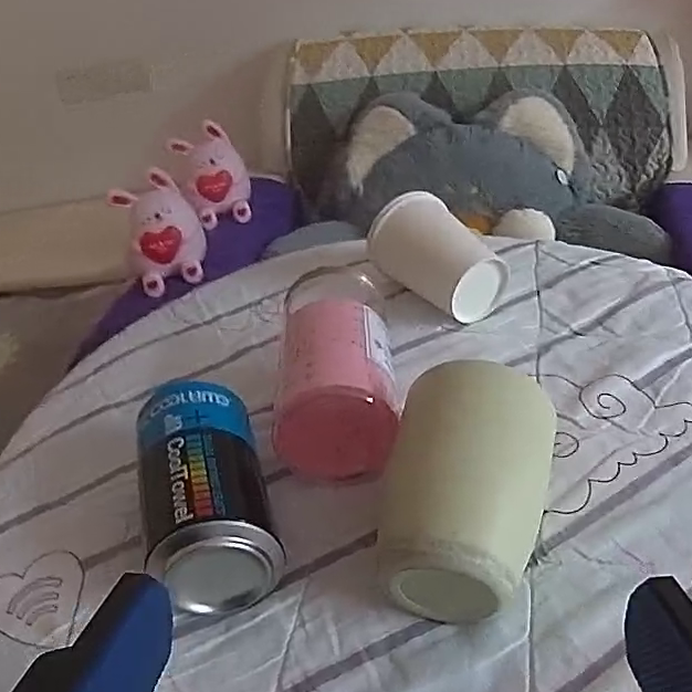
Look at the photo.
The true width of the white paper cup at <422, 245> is 6.0 cm.
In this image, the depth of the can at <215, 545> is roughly 27.7 cm.
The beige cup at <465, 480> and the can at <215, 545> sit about 10.9 cm from each other.
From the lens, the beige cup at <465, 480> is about 28.4 cm away.
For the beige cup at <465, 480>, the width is 7.2 cm.
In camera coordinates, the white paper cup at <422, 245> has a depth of 47.4 cm.
